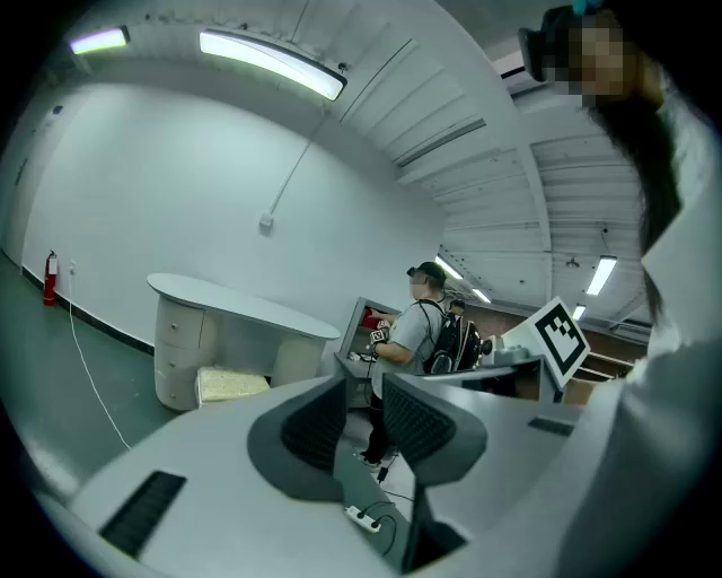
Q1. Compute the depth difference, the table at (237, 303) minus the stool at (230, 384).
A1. 23.8 cm

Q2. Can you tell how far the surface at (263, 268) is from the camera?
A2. 120.1 cm

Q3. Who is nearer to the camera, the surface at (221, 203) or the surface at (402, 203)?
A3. the surface at (221, 203)

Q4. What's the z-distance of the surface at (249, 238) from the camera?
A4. 112.1 cm

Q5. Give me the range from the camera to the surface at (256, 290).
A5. 119.2 cm

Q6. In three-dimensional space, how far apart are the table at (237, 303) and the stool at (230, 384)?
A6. 44.9 cm

